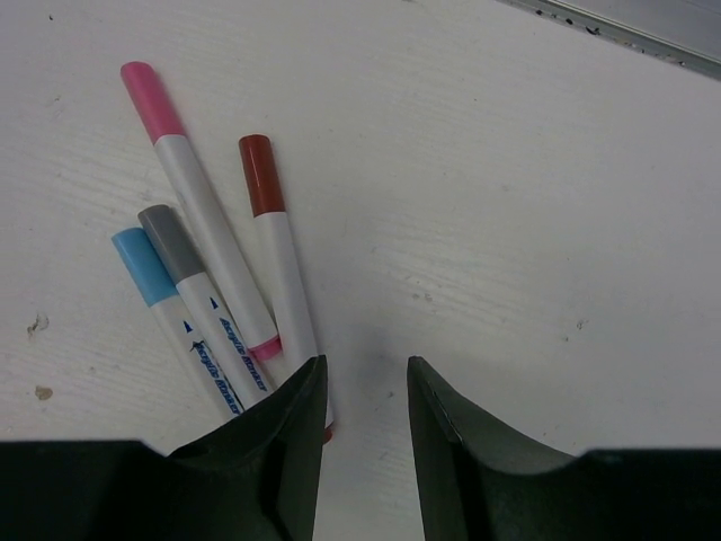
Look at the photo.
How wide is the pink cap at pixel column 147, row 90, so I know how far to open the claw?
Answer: 0.012 m
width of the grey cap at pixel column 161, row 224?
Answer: 0.013 m
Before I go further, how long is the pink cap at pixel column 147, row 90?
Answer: 0.029 m
